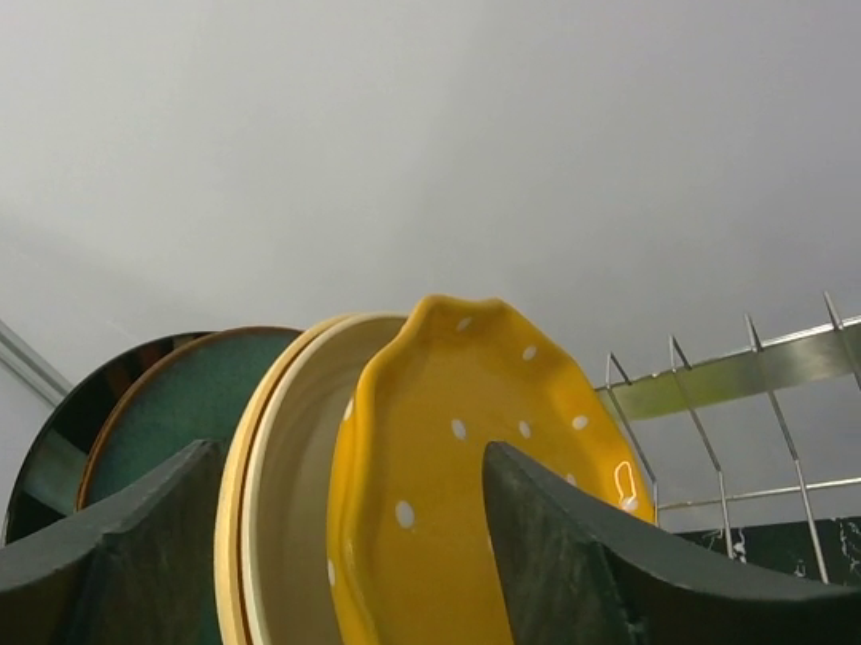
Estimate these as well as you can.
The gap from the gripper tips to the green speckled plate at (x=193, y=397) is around 0.124 m.
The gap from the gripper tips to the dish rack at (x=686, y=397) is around 0.223 m.
